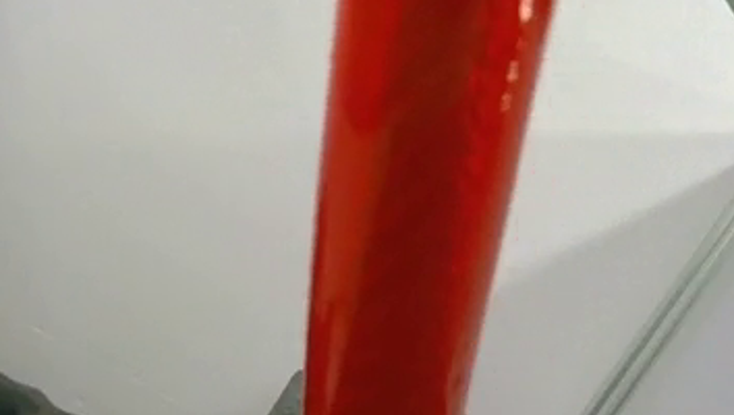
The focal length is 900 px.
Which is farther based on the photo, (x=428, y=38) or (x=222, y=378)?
(x=222, y=378)

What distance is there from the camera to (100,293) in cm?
74.9

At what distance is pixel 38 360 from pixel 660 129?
709 mm

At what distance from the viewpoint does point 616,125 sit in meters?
0.993

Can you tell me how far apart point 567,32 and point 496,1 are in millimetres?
899

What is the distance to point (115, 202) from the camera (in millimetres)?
736

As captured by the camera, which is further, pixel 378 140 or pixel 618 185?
pixel 618 185

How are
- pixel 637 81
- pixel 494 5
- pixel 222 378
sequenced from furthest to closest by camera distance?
pixel 637 81 → pixel 222 378 → pixel 494 5

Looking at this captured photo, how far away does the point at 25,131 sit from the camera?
0.684 meters

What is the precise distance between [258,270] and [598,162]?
40.9cm

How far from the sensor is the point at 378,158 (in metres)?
0.064

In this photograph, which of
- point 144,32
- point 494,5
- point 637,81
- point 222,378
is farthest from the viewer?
point 637,81

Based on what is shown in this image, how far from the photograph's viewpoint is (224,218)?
0.790 m

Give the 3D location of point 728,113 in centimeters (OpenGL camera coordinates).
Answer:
(43.7, 11.3, -108.4)

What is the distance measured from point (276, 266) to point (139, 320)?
0.438 feet

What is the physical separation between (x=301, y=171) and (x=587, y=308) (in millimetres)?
426

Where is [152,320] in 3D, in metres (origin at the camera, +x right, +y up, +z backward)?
(-0.188, -0.100, -0.783)

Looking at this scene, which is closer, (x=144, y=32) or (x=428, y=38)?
(x=428, y=38)

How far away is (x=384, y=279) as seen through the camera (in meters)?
0.069

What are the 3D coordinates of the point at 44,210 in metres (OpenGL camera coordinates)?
(-0.253, -0.003, -0.708)

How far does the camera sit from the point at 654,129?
1.026 m

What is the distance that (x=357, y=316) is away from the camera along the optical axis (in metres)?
0.071

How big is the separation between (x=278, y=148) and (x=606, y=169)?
15.85 inches
